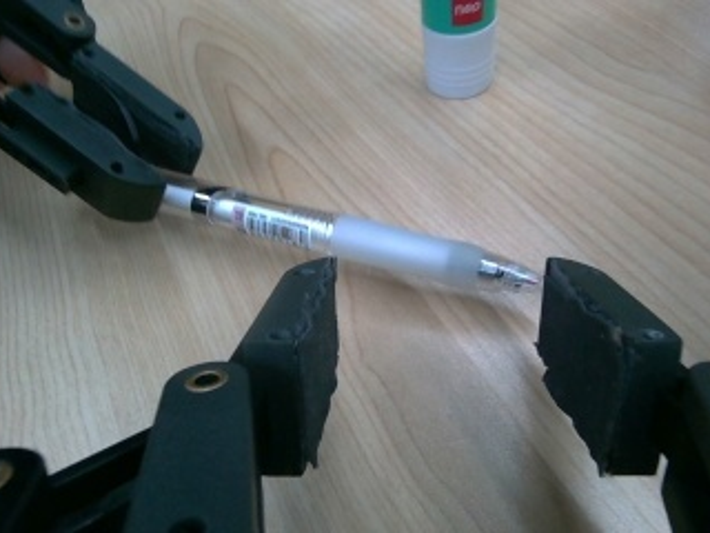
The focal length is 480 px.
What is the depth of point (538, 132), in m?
0.16
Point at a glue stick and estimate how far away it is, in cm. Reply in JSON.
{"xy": [455, 27], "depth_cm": 15.4}
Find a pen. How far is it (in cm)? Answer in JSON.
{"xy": [455, 263], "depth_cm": 11.8}
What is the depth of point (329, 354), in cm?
8.8
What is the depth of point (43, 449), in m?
0.12
